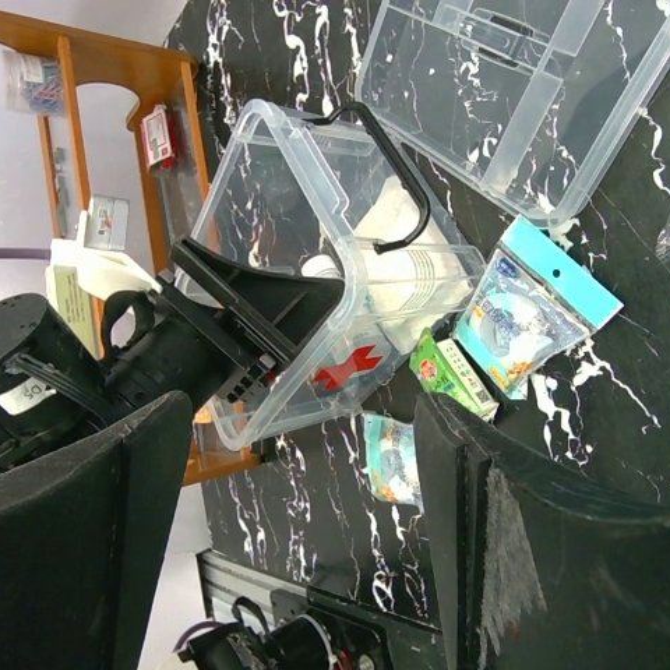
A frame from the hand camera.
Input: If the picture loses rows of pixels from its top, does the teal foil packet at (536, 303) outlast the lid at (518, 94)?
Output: yes
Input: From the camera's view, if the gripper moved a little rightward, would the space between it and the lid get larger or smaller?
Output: smaller
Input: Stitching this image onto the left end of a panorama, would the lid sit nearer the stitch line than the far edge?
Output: yes
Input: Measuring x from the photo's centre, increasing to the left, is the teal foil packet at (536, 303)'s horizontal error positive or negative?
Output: negative
